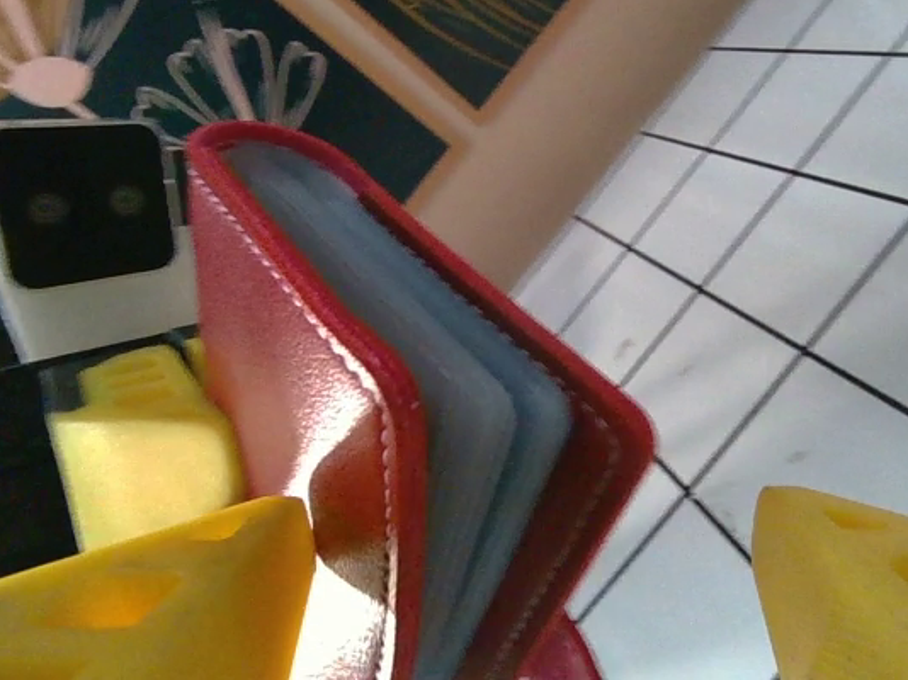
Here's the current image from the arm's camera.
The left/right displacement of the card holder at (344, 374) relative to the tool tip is 2 cm to the left.
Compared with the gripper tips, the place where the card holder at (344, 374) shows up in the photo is higher.
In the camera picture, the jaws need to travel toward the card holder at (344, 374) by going up.
